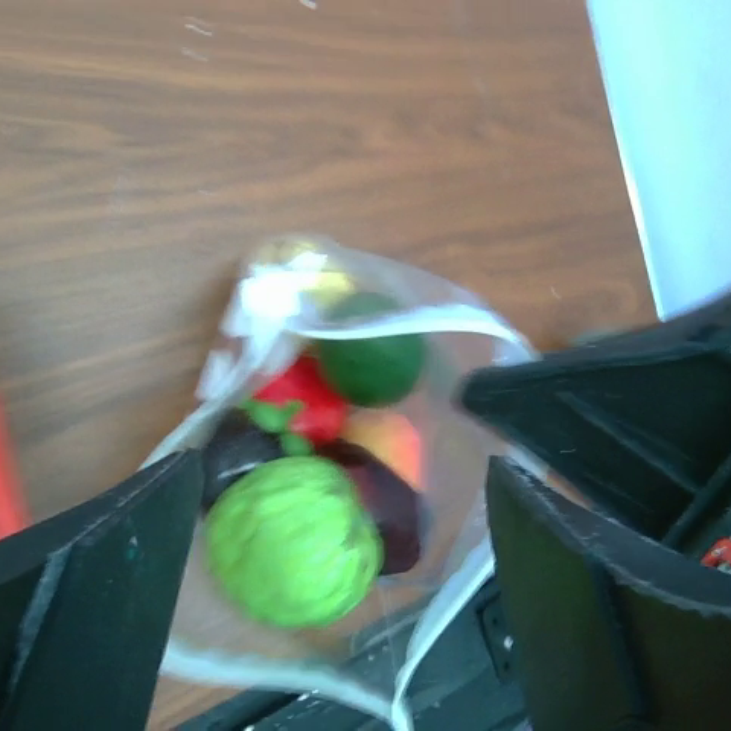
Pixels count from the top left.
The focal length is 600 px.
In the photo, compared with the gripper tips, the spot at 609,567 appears lower.
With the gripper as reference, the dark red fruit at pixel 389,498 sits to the right.
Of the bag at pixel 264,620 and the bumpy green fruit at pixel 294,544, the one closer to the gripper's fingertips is the bumpy green fruit.
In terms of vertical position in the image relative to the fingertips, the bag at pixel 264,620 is further down.
